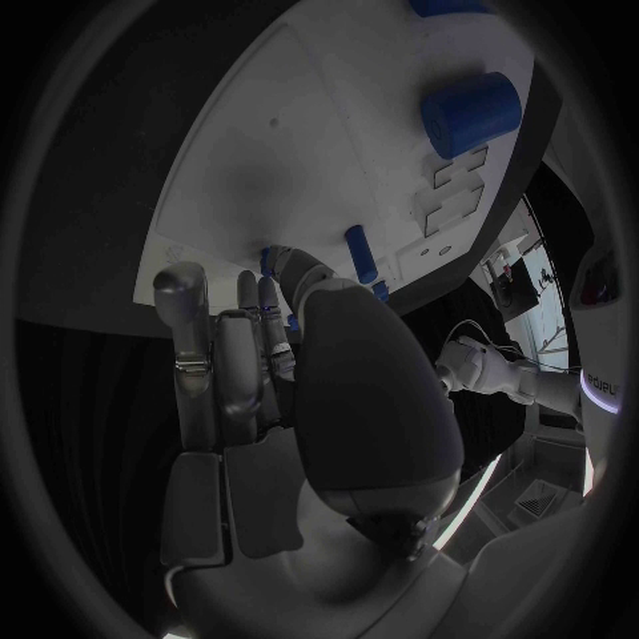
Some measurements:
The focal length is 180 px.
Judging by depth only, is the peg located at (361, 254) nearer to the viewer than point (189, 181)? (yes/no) no
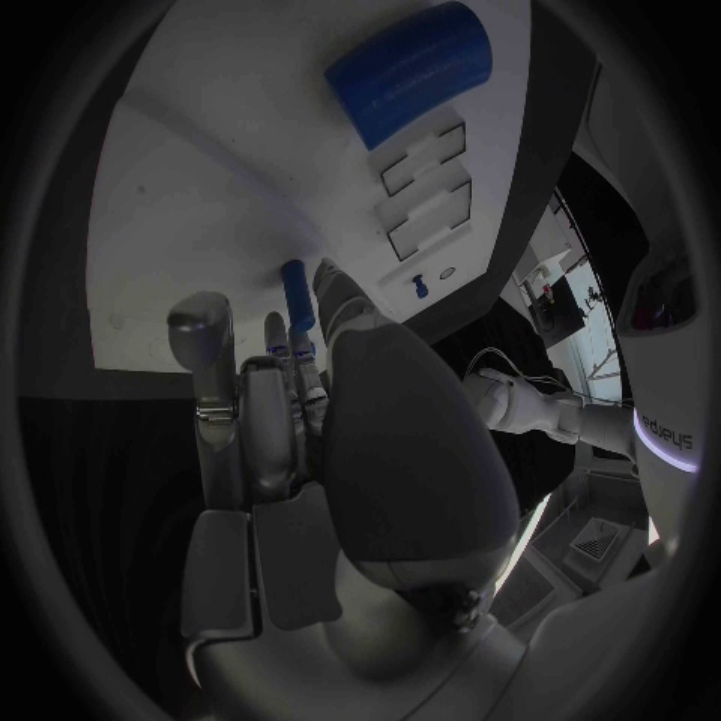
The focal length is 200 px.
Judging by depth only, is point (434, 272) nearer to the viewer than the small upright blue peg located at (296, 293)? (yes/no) no
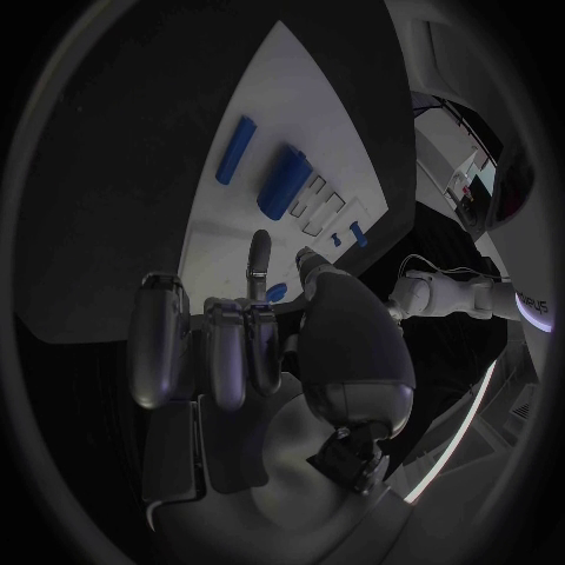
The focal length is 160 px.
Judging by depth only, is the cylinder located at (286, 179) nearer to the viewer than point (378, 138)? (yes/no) yes
